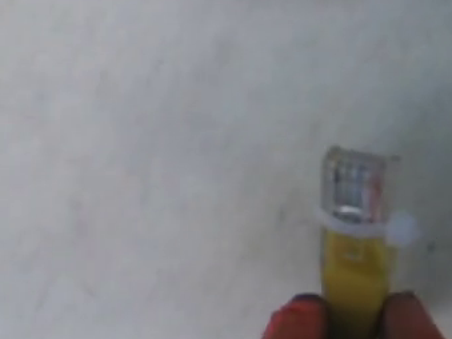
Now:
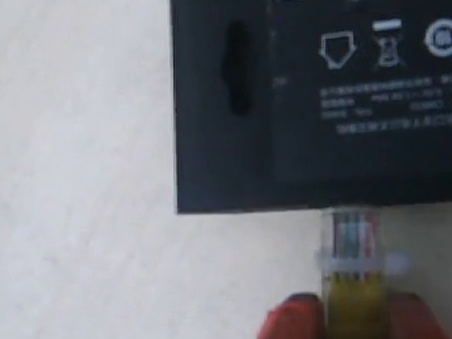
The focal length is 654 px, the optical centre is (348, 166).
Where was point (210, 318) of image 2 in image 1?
[155, 63]
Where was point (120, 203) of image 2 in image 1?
out of view
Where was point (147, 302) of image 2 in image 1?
[86, 43]
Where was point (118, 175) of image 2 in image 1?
out of view
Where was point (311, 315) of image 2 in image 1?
on the gripper
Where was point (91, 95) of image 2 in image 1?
out of view
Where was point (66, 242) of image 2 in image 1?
out of view
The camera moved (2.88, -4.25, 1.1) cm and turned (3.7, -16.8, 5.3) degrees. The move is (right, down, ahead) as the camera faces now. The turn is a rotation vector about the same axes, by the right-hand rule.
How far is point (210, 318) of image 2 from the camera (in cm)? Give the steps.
Same point in image 1: (155, 63)
Lens distortion: small
With the camera's turn undone = (155, 63) rotated by (-3.7, 16.8, -5.3) degrees = (346, 118)
Shift in y = 118 - 318 = -200 px
Pixels from centre = 118 - 166 = -48 px
Depth = (focal length · move down - pixels from centre · move ahead) / shift = (654 · (-4.25) - (-48) · 1.1) / (-200) = (-2779.5 - (-52.8)) / (-200) = -2726.7 / (-200) = 13.6 cm
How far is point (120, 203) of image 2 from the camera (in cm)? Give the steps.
Same point in image 1: out of view, so can't triangulate
Depth by eye ≈ 14.5 cm
